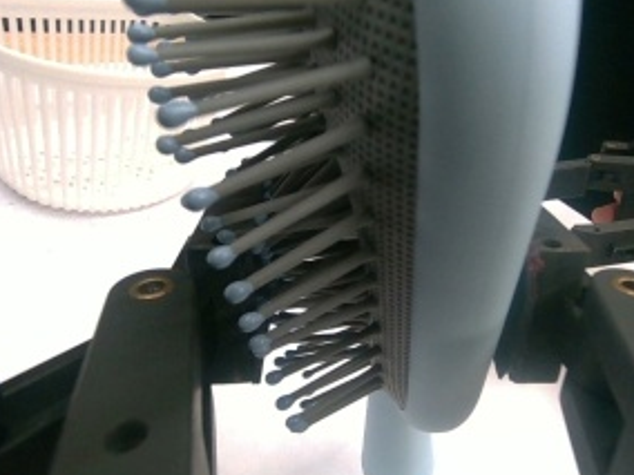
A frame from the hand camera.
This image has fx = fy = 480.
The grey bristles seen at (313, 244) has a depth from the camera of 0.074 m.
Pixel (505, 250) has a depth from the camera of 0.063 m.
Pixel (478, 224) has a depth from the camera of 0.060 m.
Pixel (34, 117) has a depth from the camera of 0.242 m.
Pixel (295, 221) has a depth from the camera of 0.077 m.
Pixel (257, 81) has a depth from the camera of 0.065 m.
